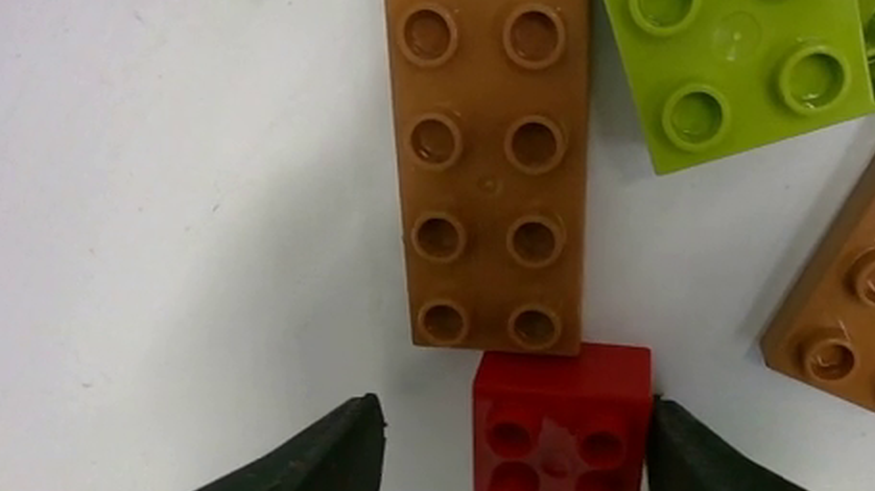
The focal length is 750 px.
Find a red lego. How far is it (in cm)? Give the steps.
Position in the image: (561, 424)
Endpoints: (474, 441), (643, 441)
Size in pixels = 643 − 474 = 169 px
True size ≈ 3.0 cm
Depth = focal length × true size / size in pixels = 750 × 3.0 / 169 = 13.3 cm
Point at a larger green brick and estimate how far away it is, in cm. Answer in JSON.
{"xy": [820, 2], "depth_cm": 9.8}
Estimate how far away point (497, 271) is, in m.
0.130
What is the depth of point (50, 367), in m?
0.165
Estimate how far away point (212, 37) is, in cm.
12.8
